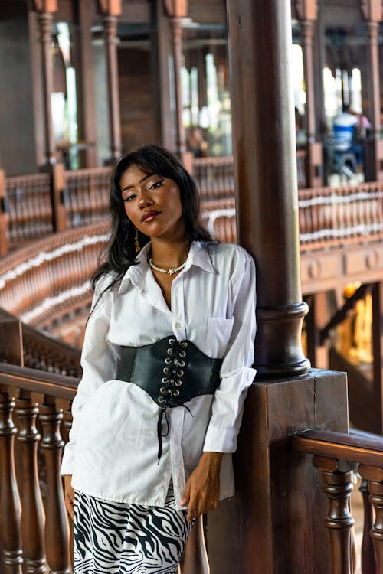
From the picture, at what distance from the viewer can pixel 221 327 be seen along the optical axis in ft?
8.57

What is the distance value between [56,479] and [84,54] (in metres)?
13.0

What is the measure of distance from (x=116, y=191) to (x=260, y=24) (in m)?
0.60

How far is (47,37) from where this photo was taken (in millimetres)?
13188

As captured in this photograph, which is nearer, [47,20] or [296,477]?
[296,477]

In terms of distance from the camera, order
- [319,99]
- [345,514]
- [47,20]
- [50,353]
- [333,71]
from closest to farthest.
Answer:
[345,514]
[50,353]
[47,20]
[319,99]
[333,71]

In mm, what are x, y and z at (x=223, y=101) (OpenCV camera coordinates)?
(642, -3750, 20516)

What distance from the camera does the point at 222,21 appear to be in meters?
16.9

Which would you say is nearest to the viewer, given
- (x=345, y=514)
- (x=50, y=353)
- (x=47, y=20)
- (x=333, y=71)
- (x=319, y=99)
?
(x=345, y=514)

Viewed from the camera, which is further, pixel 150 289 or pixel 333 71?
pixel 333 71

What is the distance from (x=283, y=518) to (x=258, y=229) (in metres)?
0.78

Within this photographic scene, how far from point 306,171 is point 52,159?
4657mm

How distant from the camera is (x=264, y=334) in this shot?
2.79 metres

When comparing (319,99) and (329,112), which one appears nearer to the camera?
(319,99)

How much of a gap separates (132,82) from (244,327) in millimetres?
16710

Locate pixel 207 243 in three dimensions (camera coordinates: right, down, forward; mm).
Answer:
(43, -118, 2764)

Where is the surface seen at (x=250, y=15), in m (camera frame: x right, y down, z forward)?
(0.16, -0.74, 2.77)

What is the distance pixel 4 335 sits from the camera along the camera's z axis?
12.9ft

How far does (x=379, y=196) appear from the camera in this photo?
631 inches

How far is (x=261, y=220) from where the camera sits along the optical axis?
9.13 feet

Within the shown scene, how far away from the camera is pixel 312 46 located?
1769cm

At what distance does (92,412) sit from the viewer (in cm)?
271

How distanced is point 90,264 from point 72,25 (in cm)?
549
